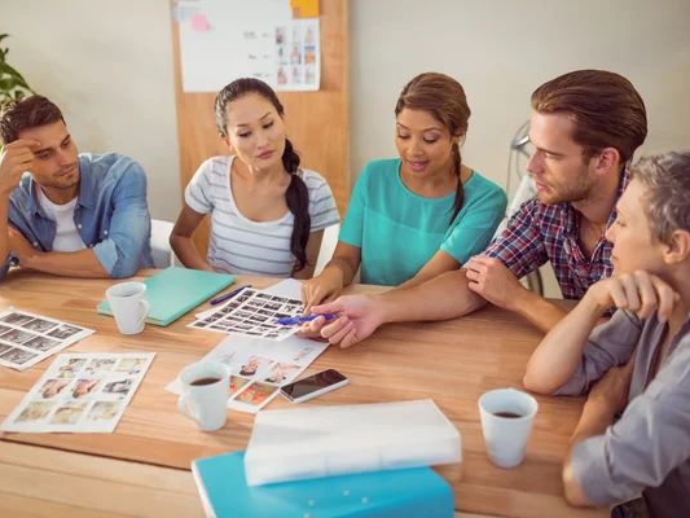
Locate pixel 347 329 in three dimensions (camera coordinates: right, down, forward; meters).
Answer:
(0.01, 0.14, 1.22)

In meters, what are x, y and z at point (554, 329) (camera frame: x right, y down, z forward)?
(0.38, 0.13, 1.10)

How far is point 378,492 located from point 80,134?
10.0 feet

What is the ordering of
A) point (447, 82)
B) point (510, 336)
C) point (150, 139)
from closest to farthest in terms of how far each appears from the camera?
point (510, 336)
point (447, 82)
point (150, 139)

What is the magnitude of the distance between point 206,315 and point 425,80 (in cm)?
83

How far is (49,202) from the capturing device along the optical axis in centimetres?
182

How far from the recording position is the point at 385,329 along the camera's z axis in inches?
51.6

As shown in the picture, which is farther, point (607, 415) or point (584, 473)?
point (607, 415)

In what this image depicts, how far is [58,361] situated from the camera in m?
1.18

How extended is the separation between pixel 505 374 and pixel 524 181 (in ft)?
5.37

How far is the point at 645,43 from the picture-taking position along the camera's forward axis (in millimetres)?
2552

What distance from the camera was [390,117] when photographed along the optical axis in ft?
9.37

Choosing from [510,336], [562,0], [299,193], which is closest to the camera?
[510,336]

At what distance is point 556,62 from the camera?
265cm

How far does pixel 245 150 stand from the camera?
1838mm

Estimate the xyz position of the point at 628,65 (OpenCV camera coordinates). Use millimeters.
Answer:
(1196, -817, 2582)

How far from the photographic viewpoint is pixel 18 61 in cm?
322

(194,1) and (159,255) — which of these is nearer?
(159,255)

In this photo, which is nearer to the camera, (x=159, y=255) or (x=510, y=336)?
(x=510, y=336)

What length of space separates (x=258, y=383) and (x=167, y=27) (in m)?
2.43

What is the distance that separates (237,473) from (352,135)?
227 cm

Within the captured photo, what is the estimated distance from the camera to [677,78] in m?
2.57

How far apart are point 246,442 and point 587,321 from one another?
1.98 feet
